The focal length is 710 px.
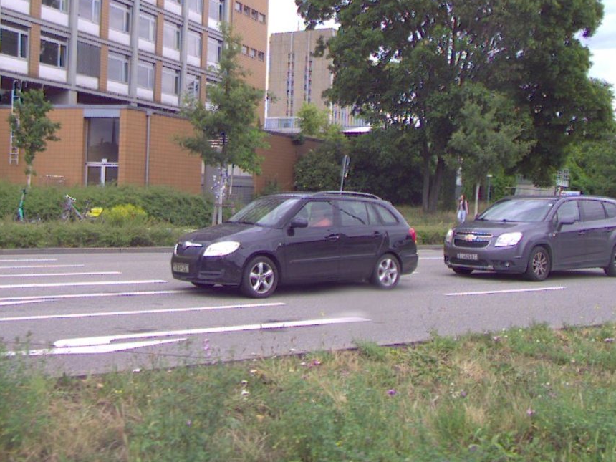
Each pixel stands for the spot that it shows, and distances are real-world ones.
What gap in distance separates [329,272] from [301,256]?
699 millimetres

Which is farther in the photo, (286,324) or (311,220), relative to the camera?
(311,220)

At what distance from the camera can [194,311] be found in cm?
781

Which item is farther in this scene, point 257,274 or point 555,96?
point 555,96

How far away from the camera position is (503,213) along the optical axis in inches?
582

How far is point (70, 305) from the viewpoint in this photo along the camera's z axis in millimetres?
7865

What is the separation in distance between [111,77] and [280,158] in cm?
1421

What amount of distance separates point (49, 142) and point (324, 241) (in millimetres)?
26524

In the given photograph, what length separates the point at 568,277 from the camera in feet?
45.0

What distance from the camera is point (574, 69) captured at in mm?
38552

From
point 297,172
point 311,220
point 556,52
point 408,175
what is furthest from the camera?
point 408,175

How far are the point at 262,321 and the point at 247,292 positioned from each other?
2318mm

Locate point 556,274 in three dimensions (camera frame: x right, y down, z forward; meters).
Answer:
(4.53, 0.76, 14.32)

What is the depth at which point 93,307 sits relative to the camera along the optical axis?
781 centimetres

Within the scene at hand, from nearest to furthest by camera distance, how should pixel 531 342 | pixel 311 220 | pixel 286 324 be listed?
pixel 531 342 → pixel 286 324 → pixel 311 220

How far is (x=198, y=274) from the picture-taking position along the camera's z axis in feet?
31.9

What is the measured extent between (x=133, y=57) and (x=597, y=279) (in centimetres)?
4365

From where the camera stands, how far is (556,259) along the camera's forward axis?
14.8 metres

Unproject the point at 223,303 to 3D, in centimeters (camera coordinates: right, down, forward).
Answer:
(-104, 84, 853)

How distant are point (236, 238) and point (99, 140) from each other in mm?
26848

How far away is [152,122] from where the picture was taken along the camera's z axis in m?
34.1

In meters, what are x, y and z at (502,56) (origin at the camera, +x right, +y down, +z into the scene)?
(9.19, -8.13, 36.13)

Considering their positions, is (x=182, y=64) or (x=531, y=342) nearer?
(x=531, y=342)
